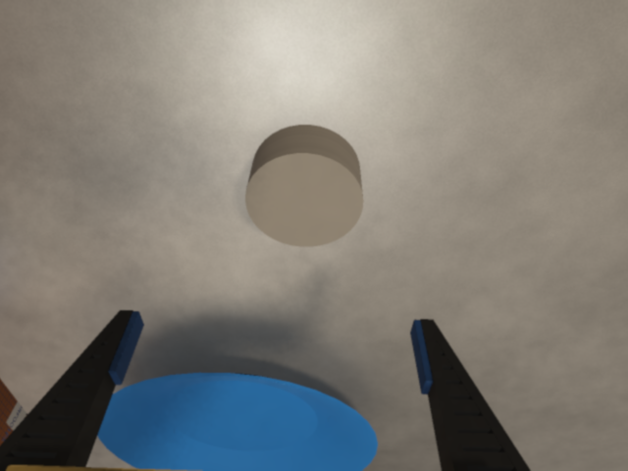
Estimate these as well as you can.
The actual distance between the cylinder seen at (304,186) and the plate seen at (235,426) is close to 10.1 inches.
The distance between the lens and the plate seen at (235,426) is 13.8 inches.
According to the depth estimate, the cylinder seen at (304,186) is 6.7 inches from the camera.
